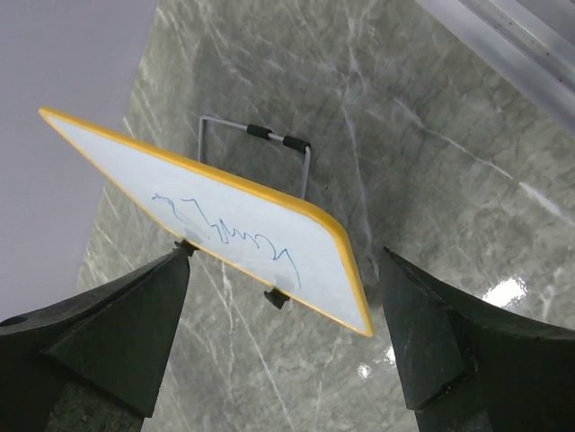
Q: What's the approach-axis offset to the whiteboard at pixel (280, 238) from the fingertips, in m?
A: 0.05 metres.
